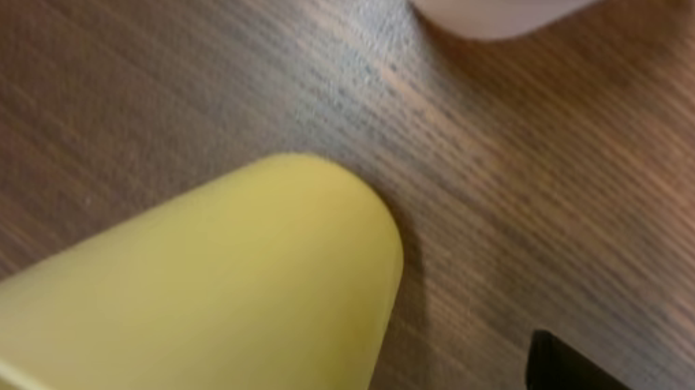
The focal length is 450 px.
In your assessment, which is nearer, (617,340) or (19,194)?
(617,340)

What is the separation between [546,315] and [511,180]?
0.150 ft

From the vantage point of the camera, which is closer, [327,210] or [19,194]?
[327,210]

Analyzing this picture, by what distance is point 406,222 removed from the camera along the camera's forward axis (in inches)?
5.76

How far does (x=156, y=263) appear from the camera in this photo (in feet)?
0.269

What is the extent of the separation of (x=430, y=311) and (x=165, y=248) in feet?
0.302

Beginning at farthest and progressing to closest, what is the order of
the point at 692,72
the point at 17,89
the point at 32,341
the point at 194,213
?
the point at 17,89, the point at 692,72, the point at 194,213, the point at 32,341

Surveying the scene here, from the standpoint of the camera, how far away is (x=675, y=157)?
0.413ft

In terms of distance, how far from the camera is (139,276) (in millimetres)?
79

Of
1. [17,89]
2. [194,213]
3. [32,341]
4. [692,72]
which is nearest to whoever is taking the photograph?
[32,341]

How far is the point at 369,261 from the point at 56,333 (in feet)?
0.236

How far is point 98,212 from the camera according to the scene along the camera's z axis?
171mm

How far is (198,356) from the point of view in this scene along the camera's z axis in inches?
2.71

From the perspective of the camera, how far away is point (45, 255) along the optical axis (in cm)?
17.9

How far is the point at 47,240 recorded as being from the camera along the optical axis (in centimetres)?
17.8

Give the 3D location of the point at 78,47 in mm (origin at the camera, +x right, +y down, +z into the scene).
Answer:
(-96, -53, 166)

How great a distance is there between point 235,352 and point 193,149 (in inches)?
4.08

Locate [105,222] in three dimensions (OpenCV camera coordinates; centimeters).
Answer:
(-8.9, 1.0, 17.1)

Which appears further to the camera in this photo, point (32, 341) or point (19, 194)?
point (19, 194)

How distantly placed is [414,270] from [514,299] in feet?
0.111

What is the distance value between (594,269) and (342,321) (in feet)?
0.290

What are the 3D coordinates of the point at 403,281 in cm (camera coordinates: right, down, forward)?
(1.9, 2.9, 14.8)

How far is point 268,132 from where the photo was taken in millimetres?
154
